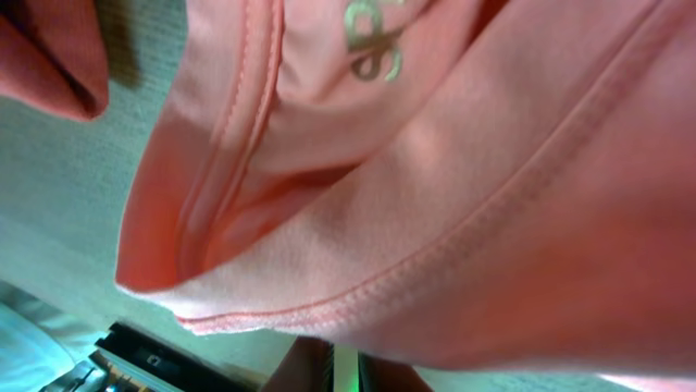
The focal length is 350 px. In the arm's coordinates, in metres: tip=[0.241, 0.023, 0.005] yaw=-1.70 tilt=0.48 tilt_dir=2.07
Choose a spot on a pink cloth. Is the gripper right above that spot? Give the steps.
Pink cloth: pixel (414, 192)
Where the gripper would land: (366, 276)
Offset right in the image ≈ 0.011 m
Offset up in the image ≈ 0.044 m
Image right, in the arm's axes = (cos(yaw), sin(yaw)) = (cos(-1.70), sin(-1.70)) = (-0.129, -0.992)
Image up, in the arm's axes = (-sin(yaw), cos(yaw)) = (0.992, -0.129)
Move = offset right × image right + offset up × image up = 0.011 × (-0.129, -0.992) + 0.044 × (0.992, -0.129) = (0.042, -0.017) m
Goal = tip + move = (0.241, 0.023) + (0.042, -0.017) = (0.283, 0.006) m
Length of the move = √(0.042² + (-0.017)²) = 0.045 m
Lined up (within 0.02 m)? 0.045 ≥ 0.02, so no
